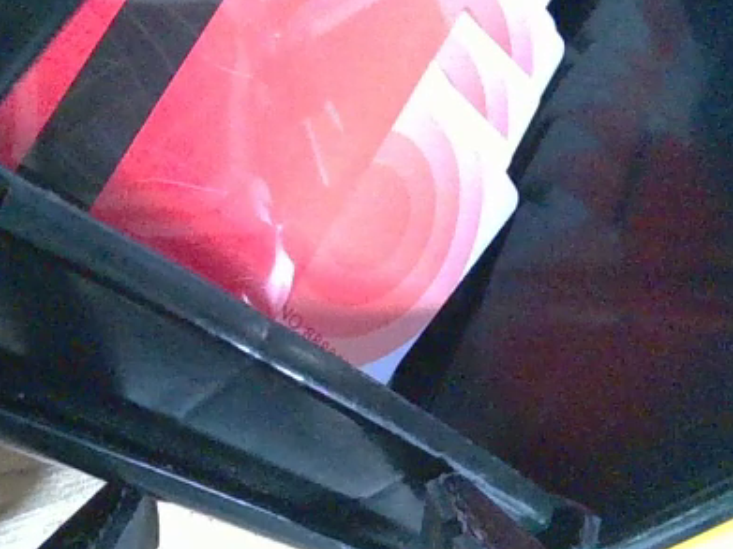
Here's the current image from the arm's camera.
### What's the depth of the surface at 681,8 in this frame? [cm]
15.5

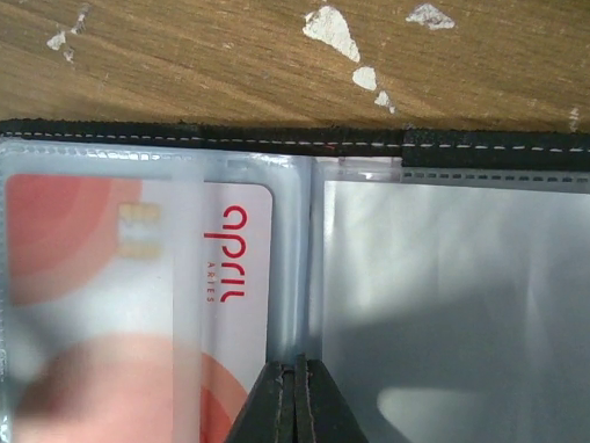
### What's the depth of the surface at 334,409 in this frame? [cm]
7.0

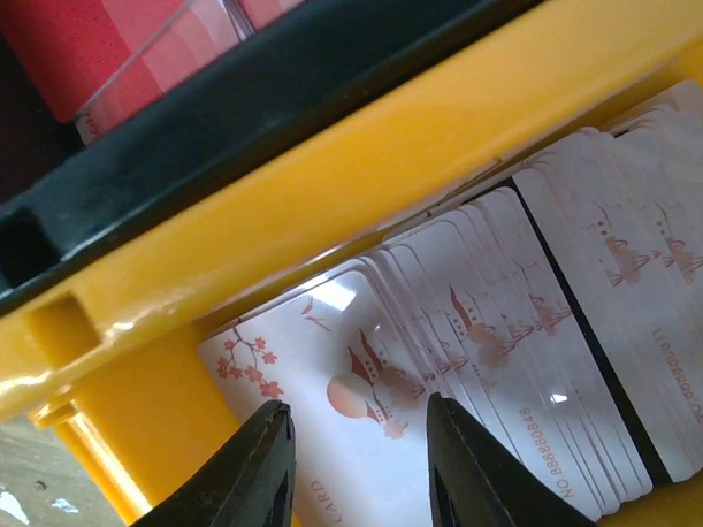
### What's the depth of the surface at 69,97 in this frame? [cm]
11.5

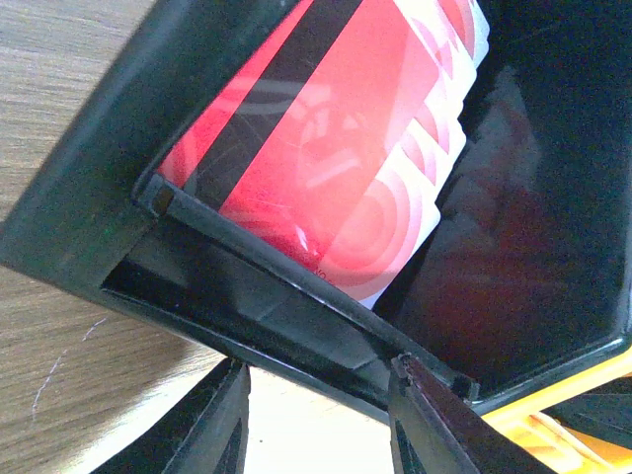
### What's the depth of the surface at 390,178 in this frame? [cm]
12.8

